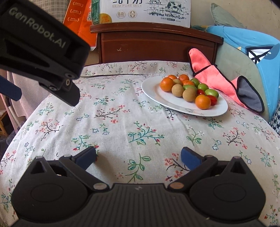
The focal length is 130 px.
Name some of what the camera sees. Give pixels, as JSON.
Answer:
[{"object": "plate", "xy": [157, 94]}]

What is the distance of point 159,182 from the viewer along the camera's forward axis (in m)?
0.124

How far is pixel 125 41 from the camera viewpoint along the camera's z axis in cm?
38.6

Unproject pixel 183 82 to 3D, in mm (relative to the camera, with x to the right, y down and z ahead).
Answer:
(110, -86, 297)

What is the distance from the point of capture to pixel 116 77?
387 mm

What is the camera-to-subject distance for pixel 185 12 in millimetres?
359

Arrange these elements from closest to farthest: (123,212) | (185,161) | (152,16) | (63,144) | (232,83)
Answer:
(123,212) → (185,161) → (63,144) → (232,83) → (152,16)

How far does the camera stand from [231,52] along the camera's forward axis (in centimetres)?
33.7

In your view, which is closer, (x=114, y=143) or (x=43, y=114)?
(x=114, y=143)

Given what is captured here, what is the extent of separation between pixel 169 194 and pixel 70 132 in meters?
0.179

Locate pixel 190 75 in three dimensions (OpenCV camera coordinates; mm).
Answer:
(190, -150, 423)

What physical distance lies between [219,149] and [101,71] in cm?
38.7

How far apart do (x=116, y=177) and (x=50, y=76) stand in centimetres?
11.5

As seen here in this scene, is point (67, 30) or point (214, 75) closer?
point (67, 30)

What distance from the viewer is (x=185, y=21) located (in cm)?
38.1

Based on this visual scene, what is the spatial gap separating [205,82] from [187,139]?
1.009 ft

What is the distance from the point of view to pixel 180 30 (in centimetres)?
35.2

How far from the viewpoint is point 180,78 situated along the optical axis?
324 millimetres
